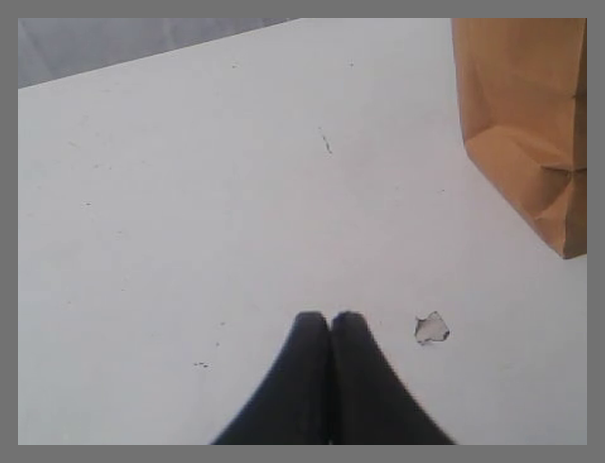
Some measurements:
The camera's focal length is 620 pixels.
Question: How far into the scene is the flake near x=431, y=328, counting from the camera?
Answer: about 387 mm

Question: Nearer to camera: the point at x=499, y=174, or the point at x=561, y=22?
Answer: the point at x=561, y=22

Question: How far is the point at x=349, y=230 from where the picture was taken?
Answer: about 462 mm

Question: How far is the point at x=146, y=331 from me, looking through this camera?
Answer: about 431 mm

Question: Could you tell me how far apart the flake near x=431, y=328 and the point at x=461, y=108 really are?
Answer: about 172 mm

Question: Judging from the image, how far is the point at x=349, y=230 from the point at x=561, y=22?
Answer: about 217 mm

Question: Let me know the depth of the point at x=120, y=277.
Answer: about 475 mm

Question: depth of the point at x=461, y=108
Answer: about 458 mm

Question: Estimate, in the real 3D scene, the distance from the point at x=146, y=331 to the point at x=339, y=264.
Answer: about 139 mm

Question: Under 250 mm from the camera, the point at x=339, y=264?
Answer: no

